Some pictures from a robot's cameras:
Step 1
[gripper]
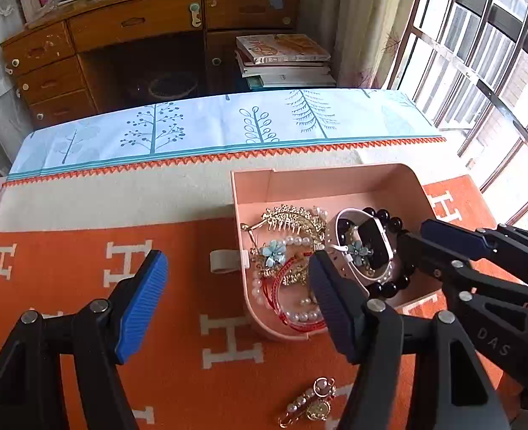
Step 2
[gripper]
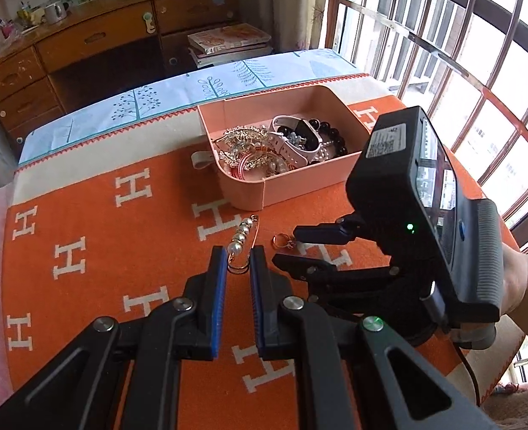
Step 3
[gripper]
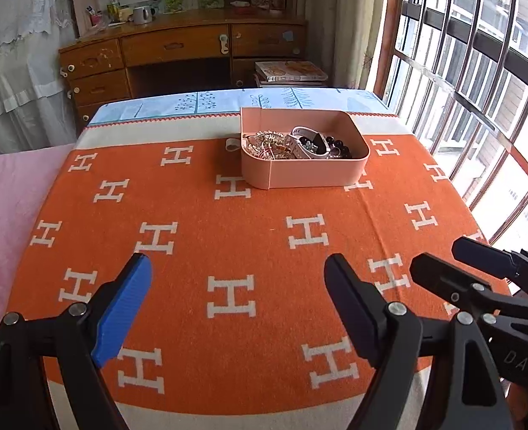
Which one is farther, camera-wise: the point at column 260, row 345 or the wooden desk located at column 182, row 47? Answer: The farther one is the wooden desk located at column 182, row 47.
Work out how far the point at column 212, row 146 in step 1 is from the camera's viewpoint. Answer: 11.4 inches from the camera.
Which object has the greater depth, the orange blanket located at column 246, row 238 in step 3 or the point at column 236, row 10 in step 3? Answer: the point at column 236, row 10 in step 3
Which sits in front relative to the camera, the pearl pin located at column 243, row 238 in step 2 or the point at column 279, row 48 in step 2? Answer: The pearl pin located at column 243, row 238 in step 2 sits closer.
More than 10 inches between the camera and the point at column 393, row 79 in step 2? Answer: Yes.
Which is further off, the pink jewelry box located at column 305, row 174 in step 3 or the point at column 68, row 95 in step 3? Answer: The farther one is the point at column 68, row 95 in step 3.
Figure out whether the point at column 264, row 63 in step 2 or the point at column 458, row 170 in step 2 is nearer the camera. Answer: The point at column 458, row 170 in step 2 is closest.
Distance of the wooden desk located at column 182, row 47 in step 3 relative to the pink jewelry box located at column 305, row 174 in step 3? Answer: About 41.1 inches, straight-line.
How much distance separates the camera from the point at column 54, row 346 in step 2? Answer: Around 6.9 inches.
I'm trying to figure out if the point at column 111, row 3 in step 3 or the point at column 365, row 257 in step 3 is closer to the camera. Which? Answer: The point at column 365, row 257 in step 3 is closer.
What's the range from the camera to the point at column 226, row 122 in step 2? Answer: That's 12.6 inches.
